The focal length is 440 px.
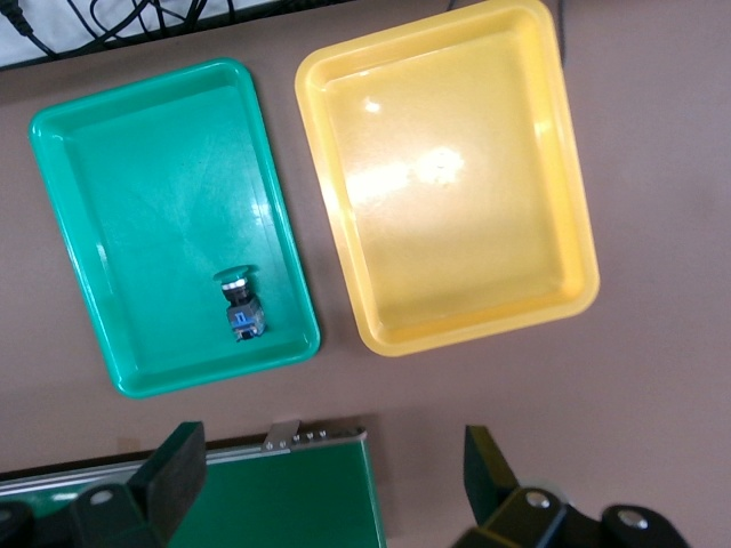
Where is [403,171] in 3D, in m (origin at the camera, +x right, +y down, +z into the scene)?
(0.039, -0.114, 0.486)

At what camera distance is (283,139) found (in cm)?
48.7

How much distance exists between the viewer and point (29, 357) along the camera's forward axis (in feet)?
1.757

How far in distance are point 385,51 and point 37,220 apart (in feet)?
1.448

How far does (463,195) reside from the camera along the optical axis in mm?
487

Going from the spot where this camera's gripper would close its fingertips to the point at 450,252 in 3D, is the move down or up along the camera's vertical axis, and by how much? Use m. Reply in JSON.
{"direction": "up", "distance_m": 0.085}

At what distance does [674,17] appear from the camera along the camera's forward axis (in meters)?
0.455

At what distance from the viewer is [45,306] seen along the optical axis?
0.525 m

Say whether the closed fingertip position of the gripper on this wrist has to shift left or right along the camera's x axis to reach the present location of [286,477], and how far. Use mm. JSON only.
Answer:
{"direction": "left", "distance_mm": 77}

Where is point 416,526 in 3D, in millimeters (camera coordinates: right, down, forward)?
(60, 312, 545)

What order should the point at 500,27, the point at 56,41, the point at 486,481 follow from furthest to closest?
the point at 56,41, the point at 500,27, the point at 486,481

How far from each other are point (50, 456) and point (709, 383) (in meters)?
0.804

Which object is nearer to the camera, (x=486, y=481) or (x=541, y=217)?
(x=486, y=481)

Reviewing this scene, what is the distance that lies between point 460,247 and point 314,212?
0.168 meters

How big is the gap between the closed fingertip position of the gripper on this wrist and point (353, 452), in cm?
32.8

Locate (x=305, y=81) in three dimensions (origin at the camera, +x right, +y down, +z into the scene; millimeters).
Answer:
(-64, -199, 451)

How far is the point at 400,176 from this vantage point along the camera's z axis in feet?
1.599

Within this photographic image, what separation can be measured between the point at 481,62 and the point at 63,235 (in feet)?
1.628

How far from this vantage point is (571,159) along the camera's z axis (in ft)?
1.504

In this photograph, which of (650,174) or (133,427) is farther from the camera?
(133,427)

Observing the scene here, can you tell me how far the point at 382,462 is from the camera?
535mm

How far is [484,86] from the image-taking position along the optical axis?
0.469m

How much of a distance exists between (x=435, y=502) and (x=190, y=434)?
1.585ft

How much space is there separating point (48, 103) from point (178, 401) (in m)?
0.372

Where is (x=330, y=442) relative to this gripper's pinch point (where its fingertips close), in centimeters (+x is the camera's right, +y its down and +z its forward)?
(-2.9, 11.6, 30.1)

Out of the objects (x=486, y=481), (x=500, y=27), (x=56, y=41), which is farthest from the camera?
(x=56, y=41)
